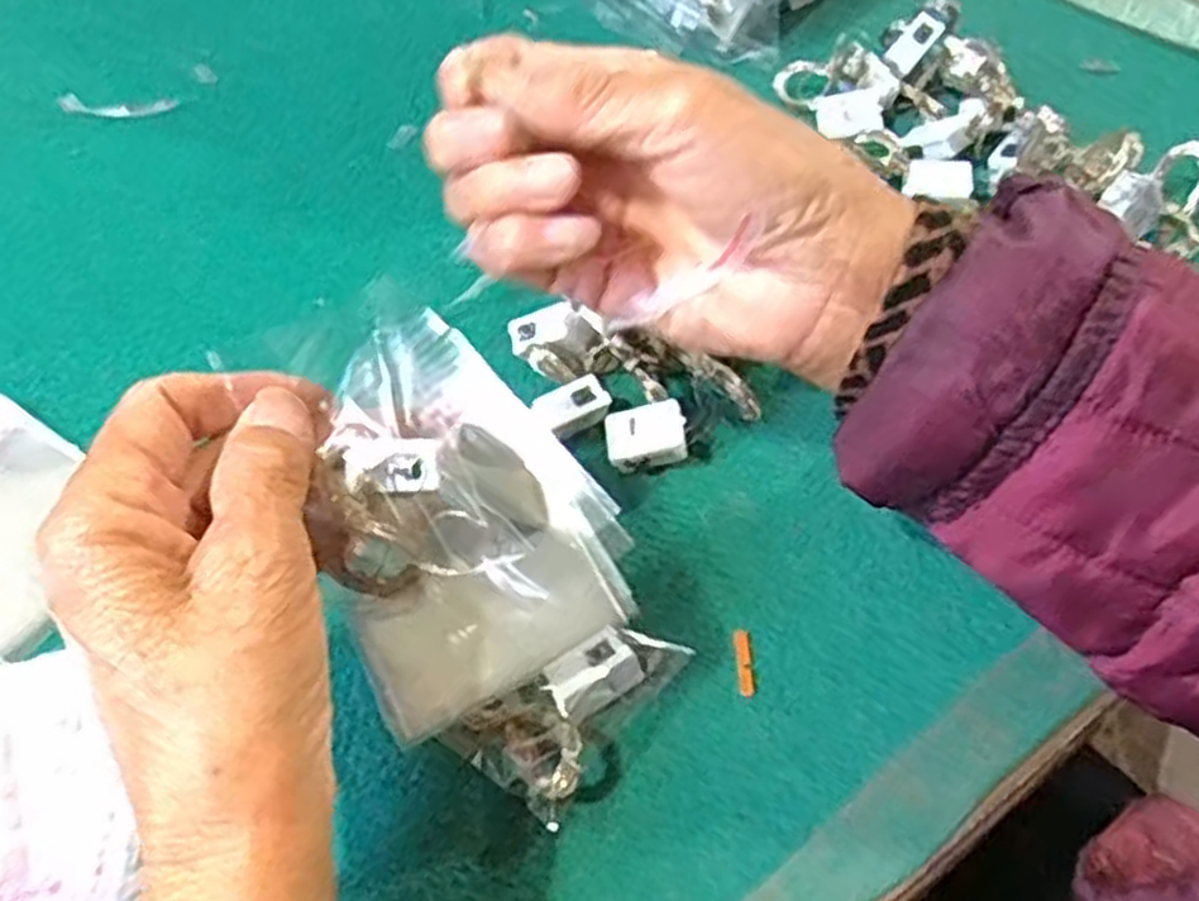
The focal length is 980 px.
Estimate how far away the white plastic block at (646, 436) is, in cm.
34.7
